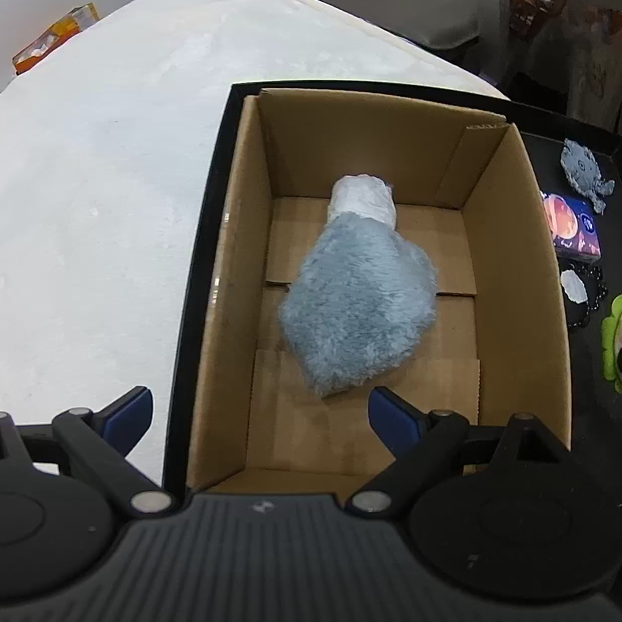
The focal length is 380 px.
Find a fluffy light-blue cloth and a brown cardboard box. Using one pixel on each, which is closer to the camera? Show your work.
Fluffy light-blue cloth: pixel (357, 309), depth: about 14.4 cm
Brown cardboard box: pixel (495, 358), depth: about 17.6 cm
Compare the depths: 14.4 < 17.6
Answer: fluffy light-blue cloth
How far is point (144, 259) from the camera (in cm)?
25.3
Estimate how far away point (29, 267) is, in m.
0.268
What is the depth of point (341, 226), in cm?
16.2
